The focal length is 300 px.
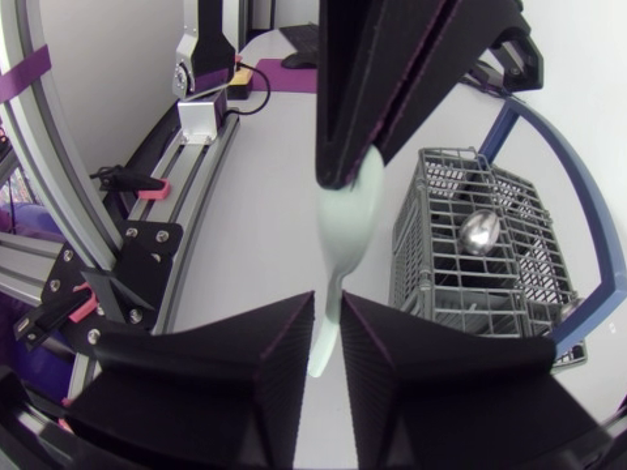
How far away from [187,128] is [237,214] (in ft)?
0.530

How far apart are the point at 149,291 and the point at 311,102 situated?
19.79 inches

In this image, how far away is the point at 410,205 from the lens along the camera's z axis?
0.905 feet

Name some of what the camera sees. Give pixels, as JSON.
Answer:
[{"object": "pale green utensil", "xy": [345, 235]}]

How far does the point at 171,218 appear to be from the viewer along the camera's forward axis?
0.309 meters

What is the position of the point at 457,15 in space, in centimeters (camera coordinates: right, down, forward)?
(3.5, -5.4, 5.2)

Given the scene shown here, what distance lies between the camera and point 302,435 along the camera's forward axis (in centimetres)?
21.4

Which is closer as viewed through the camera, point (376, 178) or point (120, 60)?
point (376, 178)

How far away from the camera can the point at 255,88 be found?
24.07 inches

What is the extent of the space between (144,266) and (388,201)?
315 mm

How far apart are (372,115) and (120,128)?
6.437 feet

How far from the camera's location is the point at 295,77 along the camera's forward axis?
66.0 centimetres

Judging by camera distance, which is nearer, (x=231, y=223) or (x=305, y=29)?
(x=231, y=223)

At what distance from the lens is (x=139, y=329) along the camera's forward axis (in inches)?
8.59

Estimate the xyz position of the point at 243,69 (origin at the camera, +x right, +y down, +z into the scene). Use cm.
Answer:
(-15.4, -35.0, 55.4)

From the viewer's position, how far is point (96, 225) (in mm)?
174

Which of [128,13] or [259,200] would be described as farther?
[128,13]

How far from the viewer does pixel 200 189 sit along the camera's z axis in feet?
1.111
